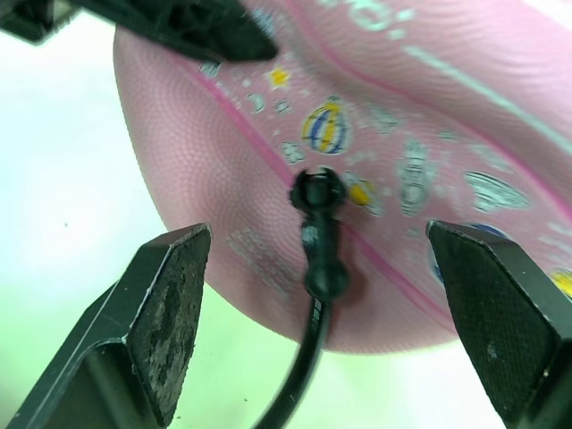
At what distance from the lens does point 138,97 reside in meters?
0.134

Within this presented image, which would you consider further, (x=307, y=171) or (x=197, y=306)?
(x=307, y=171)

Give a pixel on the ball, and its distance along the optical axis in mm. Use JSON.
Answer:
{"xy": [420, 134], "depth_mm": 105}

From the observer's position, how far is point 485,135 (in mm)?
89

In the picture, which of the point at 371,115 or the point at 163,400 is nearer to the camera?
the point at 163,400

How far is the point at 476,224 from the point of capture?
102mm

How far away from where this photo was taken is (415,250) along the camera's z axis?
11.7 cm

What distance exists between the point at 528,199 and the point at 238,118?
0.098 m

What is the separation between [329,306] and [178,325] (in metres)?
0.062

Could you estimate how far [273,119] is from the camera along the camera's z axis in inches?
5.08

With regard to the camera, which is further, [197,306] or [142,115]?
[142,115]

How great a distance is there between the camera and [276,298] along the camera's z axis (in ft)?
0.460

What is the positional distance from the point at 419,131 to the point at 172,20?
0.084m

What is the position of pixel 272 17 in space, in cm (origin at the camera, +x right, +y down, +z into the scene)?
(-0.4, -6.2, 11.1)

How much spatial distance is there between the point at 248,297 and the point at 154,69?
95 millimetres

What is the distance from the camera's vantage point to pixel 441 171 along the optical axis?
0.105 meters

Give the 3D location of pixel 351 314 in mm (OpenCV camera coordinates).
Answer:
(24, 38, 130)

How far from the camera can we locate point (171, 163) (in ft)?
0.449
